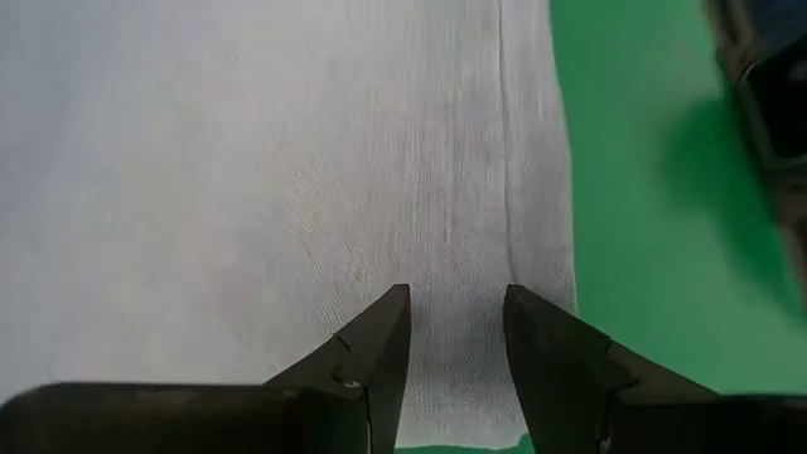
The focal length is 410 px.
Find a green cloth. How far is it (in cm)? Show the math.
Location: (687, 288)
Edges: (573, 206), (759, 188)
Span in pixels = √((759 - 573)² + (206 - 188)²) = 187 px
Actual span ≈ 7.7 cm
Depth = focal length × actual span / span in pixels = 410 × 7.7 / 187 = 16.9 cm
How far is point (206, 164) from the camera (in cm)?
15.0
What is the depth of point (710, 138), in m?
0.169
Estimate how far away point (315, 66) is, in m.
0.159
